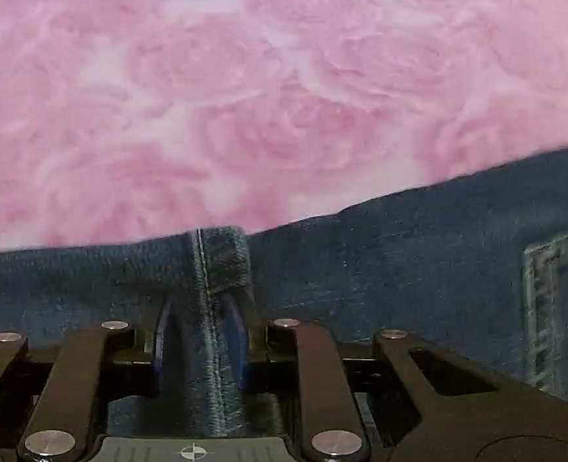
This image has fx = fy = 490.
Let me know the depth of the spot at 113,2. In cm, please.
42.8 centimetres
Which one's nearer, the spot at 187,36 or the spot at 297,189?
the spot at 297,189
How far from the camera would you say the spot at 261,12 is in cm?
38.8 centimetres
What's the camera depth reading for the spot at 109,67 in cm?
33.8 centimetres
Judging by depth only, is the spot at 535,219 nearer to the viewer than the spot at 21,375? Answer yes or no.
no
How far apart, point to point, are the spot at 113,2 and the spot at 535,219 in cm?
43.4 centimetres
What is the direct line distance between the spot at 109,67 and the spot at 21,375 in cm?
31.5 centimetres
